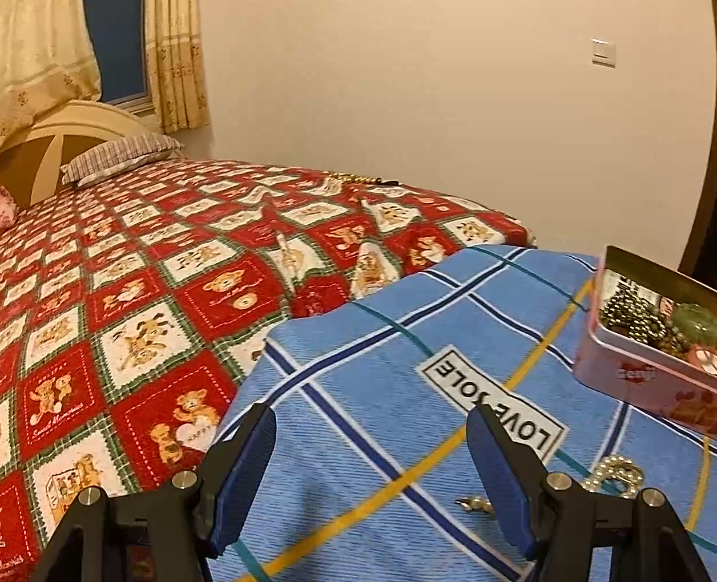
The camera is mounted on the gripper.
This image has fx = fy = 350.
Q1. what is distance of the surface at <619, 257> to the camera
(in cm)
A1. roughly 27.5 cm

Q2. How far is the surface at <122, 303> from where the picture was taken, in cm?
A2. roughly 29.7 cm

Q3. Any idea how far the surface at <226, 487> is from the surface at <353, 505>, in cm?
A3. roughly 8.7 cm

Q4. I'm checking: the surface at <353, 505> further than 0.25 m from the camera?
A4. no

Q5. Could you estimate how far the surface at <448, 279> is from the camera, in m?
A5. roughly 0.291 m

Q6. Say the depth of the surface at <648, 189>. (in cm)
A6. roughly 90.3 cm

